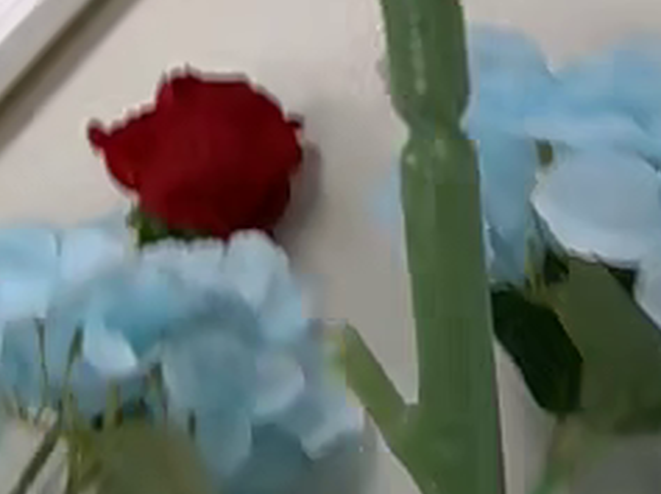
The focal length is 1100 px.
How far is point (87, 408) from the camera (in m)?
0.35
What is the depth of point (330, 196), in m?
0.45
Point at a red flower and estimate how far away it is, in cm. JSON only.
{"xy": [199, 154], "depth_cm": 43.3}
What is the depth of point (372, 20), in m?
0.52
